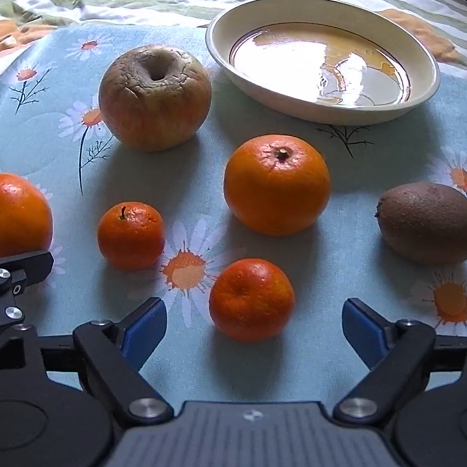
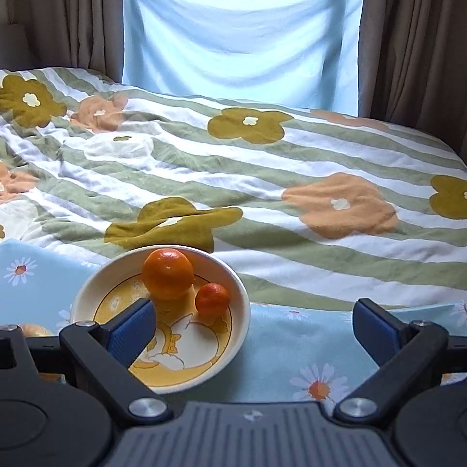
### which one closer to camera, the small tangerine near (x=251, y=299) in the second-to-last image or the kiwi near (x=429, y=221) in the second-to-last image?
the small tangerine

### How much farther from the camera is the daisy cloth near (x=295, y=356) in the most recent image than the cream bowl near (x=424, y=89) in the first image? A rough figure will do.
12 cm

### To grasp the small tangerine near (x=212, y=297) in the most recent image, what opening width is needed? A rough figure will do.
4 cm

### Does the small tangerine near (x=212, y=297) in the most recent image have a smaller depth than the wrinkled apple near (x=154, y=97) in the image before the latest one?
no

